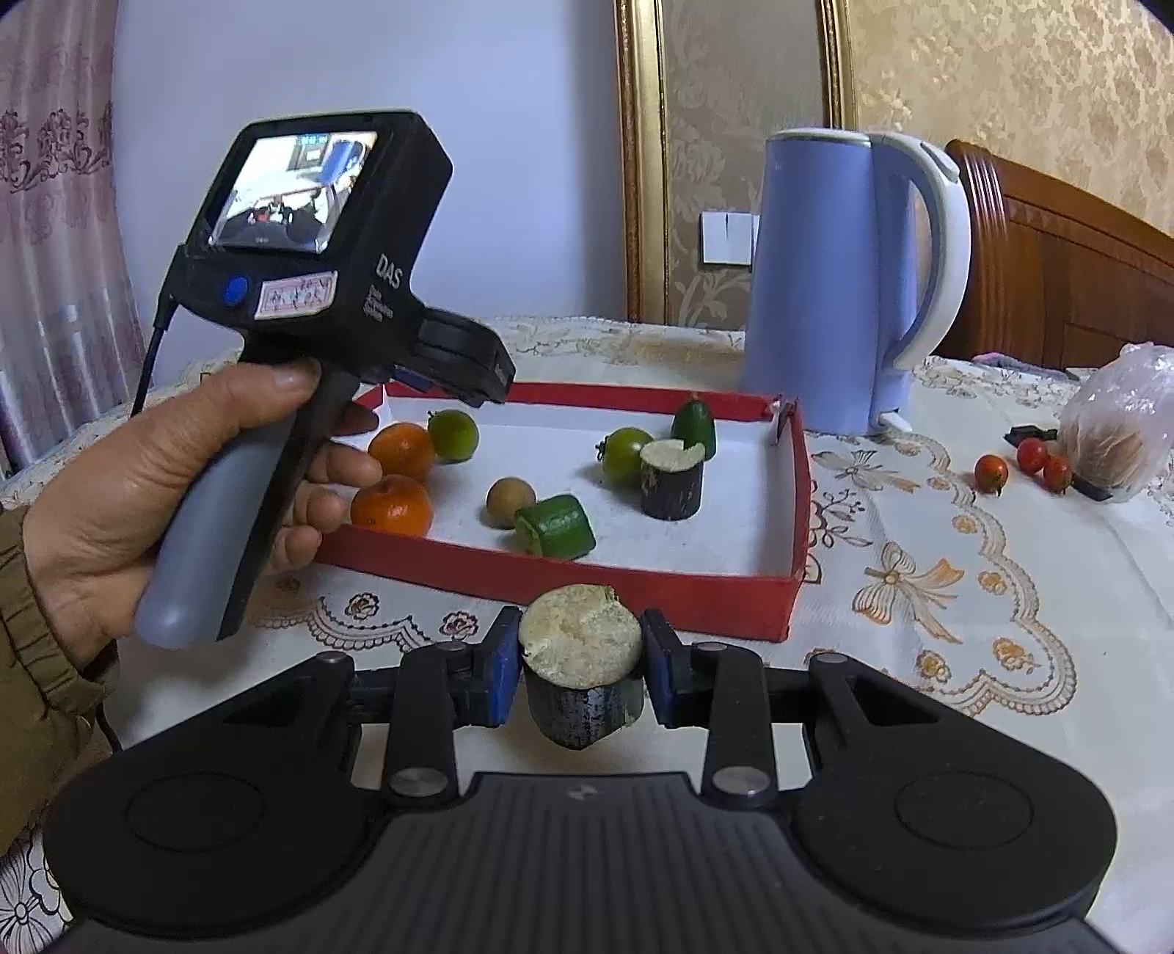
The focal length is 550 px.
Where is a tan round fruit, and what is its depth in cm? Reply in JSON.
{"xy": [507, 494], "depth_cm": 28.9}
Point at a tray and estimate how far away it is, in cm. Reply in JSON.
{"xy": [723, 588], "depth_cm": 20.4}
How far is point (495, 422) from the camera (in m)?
0.41
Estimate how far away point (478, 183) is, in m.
0.89
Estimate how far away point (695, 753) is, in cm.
17.4
